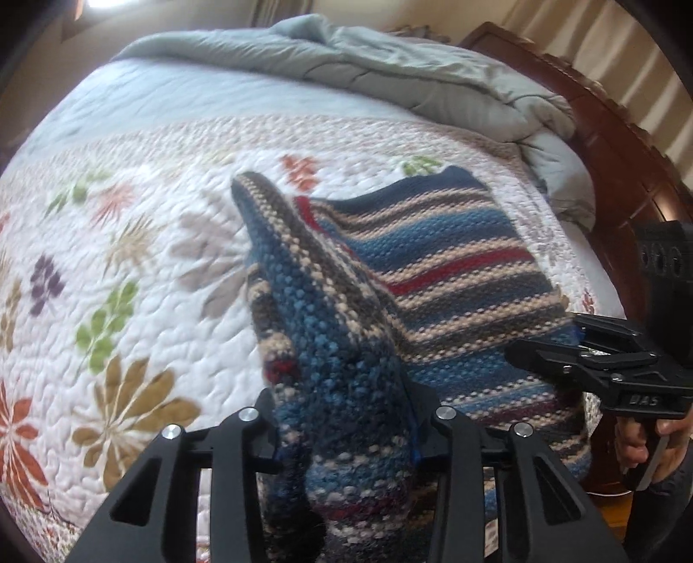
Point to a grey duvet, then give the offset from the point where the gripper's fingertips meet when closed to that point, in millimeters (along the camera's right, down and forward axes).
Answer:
[390, 73], offset (120, -642, 412)

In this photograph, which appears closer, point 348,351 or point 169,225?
point 348,351

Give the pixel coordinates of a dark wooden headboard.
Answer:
[615, 164]

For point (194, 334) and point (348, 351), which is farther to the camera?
point (194, 334)

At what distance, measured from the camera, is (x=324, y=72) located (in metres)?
0.57

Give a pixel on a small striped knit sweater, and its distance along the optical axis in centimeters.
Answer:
[437, 277], 14.7 centimeters

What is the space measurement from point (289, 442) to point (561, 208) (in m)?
0.81

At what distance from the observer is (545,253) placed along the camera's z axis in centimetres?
42.9

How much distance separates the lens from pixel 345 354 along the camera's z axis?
8.2cm

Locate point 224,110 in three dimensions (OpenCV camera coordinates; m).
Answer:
(-0.249, -0.373, 0.406)

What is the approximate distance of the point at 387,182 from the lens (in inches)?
15.07

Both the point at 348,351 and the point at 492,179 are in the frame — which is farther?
the point at 492,179

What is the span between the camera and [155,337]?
0.594 ft

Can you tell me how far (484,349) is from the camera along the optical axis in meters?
0.12

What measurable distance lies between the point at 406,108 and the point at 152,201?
0.68m

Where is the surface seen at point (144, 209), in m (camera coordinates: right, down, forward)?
(-0.241, -0.099, 0.236)

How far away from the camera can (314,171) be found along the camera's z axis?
1.151ft

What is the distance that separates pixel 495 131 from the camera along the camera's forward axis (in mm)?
547

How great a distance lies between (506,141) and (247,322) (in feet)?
2.59

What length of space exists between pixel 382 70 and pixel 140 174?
658mm

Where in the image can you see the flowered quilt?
(130, 242)
